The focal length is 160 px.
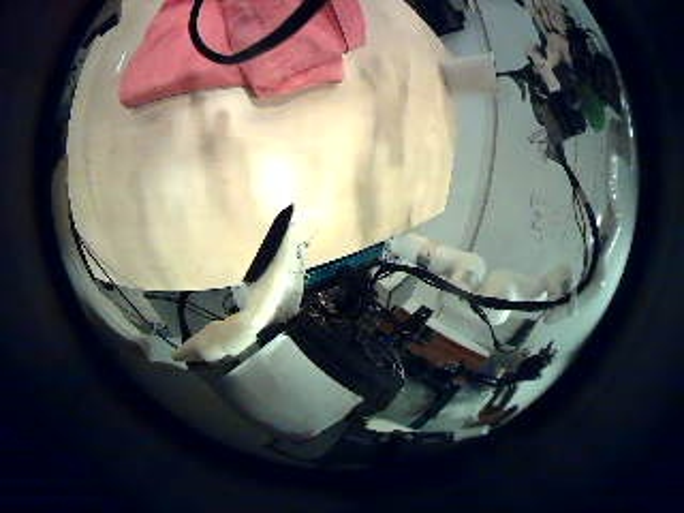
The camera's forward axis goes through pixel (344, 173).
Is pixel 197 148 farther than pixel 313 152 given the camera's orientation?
No

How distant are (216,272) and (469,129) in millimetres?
1391

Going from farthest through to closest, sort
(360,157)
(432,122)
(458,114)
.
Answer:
(458,114)
(432,122)
(360,157)

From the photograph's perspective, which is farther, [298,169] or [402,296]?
[402,296]

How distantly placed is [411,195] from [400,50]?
1.384 ft

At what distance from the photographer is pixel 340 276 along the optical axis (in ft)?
1.387

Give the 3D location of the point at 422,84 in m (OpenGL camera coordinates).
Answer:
(0.237, 0.272, -0.427)

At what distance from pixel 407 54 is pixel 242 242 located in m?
0.573

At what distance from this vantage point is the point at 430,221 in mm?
1186

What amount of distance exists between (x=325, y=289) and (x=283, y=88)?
48.8 cm

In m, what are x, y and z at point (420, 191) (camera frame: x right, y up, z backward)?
(0.253, -0.061, -0.512)

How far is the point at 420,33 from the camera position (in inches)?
15.52

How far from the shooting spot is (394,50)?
33.5 centimetres

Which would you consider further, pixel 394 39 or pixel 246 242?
pixel 394 39

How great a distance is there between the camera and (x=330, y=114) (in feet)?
0.886

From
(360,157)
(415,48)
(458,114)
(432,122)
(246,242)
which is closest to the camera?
(246,242)

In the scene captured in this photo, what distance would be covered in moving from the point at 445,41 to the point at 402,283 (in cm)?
200.5

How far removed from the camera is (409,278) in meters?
1.099

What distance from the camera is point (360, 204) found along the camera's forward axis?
351 mm

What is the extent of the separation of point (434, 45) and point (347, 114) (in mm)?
537

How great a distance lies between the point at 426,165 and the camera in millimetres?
507

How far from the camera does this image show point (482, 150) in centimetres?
87.7

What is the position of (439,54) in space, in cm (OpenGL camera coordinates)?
(37.4, 47.0, -48.6)
